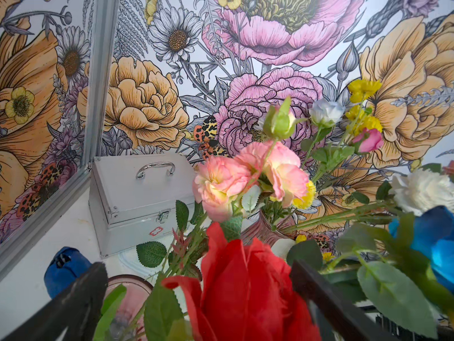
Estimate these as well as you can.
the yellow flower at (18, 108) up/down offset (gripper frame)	up 20 mm
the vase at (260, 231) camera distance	466 mm
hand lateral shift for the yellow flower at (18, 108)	left 320 mm
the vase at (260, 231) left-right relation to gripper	right
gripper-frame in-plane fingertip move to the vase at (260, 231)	right 146 mm / down 257 mm
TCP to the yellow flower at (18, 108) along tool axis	278 mm
